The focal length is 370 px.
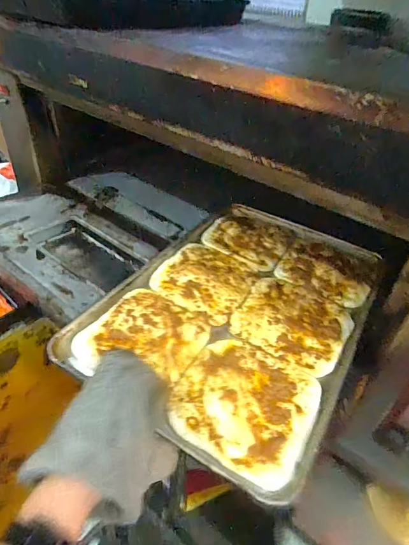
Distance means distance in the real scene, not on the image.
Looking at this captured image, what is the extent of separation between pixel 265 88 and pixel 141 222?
0.52 metres

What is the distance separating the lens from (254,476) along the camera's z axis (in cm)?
44.5

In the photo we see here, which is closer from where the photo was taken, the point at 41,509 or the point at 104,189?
the point at 41,509

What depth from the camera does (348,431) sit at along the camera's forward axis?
690 millimetres

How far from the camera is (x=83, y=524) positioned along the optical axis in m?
0.32

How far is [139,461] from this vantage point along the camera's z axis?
0.36 m

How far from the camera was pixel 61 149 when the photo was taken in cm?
99.6

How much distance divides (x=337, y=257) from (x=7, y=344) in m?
0.77

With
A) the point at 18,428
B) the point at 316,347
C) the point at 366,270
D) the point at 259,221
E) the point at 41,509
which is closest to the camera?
the point at 41,509

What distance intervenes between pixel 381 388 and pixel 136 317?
1.408 feet

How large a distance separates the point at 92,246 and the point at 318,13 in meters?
1.05

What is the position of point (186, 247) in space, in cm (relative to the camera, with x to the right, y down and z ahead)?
(-3.8, -5.3, 78.4)

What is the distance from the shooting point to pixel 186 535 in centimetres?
108.9

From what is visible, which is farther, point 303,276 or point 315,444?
point 303,276

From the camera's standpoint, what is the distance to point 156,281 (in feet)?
2.32

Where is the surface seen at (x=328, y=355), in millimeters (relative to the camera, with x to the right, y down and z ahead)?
(203, 136, 601)

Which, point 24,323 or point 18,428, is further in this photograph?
point 24,323

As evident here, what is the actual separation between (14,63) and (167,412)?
85.4 cm

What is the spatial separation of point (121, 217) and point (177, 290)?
345 mm

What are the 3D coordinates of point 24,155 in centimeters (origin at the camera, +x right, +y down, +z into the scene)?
(-48.6, -31.7, 98.8)

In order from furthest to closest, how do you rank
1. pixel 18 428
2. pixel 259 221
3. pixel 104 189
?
pixel 104 189, pixel 259 221, pixel 18 428

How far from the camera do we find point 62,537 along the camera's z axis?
0.31 metres

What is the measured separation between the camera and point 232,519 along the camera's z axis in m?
1.10
